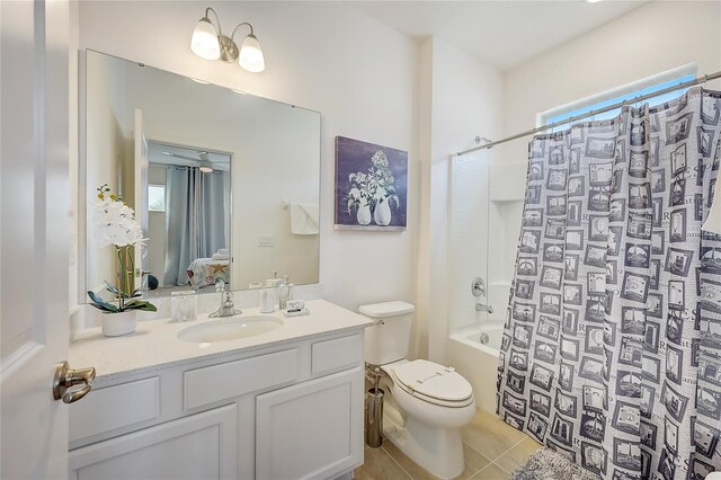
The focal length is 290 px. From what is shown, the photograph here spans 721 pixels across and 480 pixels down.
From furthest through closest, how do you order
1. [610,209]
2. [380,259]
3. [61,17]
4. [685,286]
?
[380,259]
[610,209]
[685,286]
[61,17]

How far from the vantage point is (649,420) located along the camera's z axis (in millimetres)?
1354

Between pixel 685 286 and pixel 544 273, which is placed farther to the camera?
pixel 544 273

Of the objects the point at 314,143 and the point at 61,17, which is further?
the point at 314,143

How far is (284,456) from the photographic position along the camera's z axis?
120cm

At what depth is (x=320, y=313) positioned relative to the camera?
153cm

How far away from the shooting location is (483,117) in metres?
2.55

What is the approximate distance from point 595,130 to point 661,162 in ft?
1.10

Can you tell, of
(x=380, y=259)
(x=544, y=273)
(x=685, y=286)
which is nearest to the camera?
(x=685, y=286)

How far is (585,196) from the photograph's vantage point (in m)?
1.55

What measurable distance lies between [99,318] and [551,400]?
2306mm

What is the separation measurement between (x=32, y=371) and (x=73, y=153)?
42.8 inches

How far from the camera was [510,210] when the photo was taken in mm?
2631

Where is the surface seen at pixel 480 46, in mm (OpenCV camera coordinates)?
(952, -1533, 2314)

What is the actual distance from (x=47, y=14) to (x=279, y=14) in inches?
57.3

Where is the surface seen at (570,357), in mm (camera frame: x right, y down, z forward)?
(1125, 630, 1562)

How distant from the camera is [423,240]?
223 cm

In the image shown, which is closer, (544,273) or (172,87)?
(172,87)

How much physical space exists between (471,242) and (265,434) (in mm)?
2015

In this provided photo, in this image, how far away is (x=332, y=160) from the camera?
6.20 feet

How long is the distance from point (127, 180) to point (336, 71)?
4.41 feet

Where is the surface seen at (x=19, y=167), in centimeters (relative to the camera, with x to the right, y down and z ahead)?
(-52, -11, 44)

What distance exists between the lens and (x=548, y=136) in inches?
68.0
